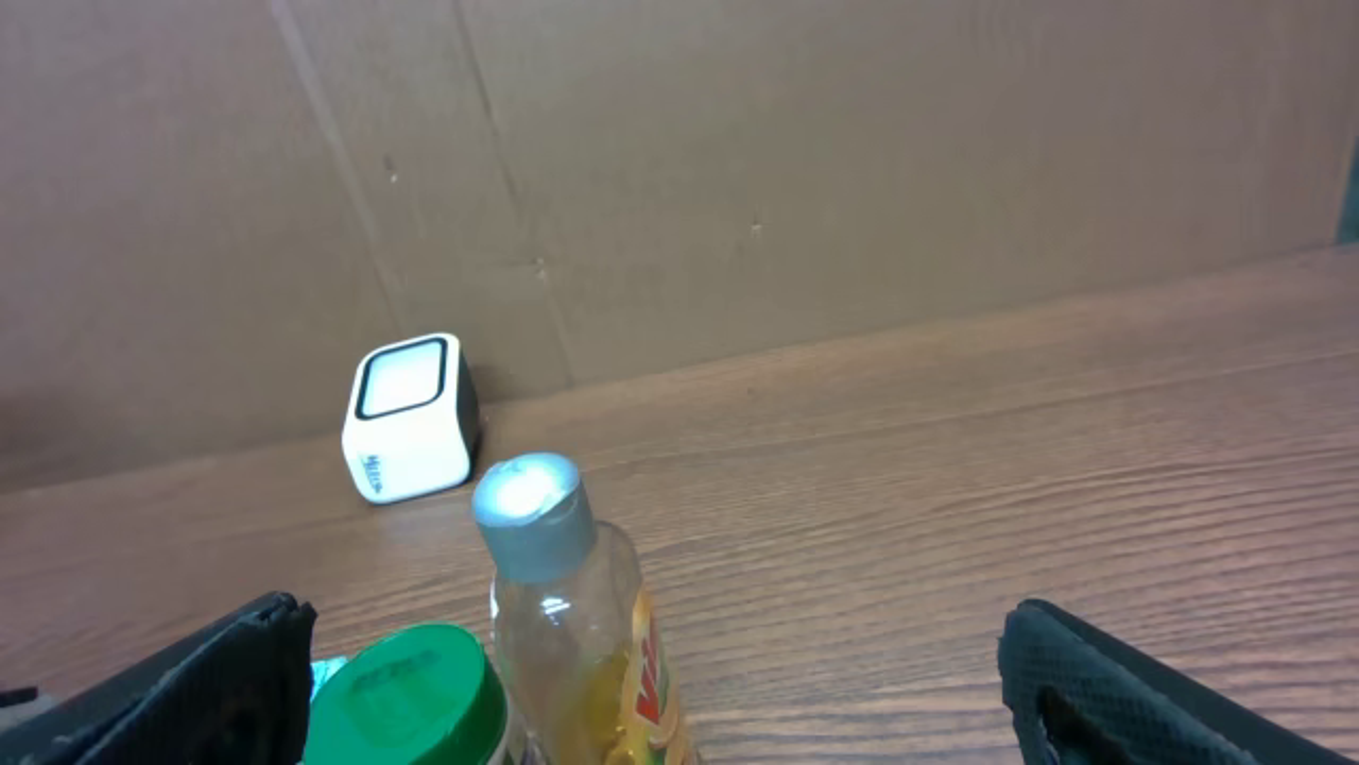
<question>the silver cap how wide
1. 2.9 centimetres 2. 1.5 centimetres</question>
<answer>1</answer>
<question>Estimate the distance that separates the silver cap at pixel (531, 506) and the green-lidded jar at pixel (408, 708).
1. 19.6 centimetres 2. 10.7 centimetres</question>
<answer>2</answer>
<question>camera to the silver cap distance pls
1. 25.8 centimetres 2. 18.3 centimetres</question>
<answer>2</answer>
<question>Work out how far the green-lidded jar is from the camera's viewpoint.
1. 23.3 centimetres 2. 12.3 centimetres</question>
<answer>1</answer>
